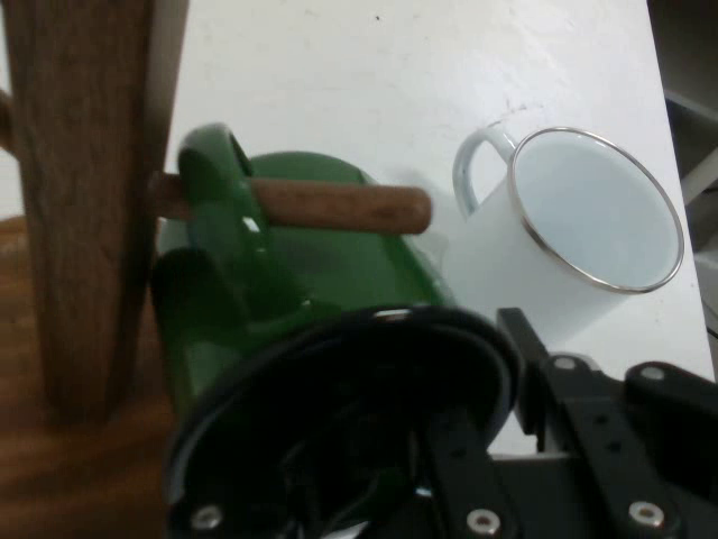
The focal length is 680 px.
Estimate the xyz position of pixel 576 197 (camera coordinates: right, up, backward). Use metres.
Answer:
(0.103, 0.034, -0.324)

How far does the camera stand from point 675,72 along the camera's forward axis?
123.6cm

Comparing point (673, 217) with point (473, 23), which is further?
point (473, 23)

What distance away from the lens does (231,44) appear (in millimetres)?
372

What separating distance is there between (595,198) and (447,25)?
19.5 cm

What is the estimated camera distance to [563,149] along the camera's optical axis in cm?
31.0

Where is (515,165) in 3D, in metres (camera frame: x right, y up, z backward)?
(0.065, 0.043, -0.285)

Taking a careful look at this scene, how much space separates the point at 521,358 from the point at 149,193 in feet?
0.283

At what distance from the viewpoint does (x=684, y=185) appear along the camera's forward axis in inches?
48.94

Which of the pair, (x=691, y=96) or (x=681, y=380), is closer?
(x=681, y=380)

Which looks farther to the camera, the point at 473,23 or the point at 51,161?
the point at 473,23

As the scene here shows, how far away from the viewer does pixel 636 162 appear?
0.313 meters

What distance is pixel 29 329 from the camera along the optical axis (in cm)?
22.2

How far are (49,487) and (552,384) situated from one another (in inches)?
6.00

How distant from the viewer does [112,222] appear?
131mm

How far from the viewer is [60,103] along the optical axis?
108 mm

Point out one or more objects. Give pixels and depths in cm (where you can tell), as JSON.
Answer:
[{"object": "low wooden peg", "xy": [337, 208], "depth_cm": 12.3}, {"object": "green mug", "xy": [304, 292]}, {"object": "post", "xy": [84, 191], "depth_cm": 12.4}, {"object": "white mug", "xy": [582, 226], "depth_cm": 32.8}]

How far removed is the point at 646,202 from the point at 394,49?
7.44 inches
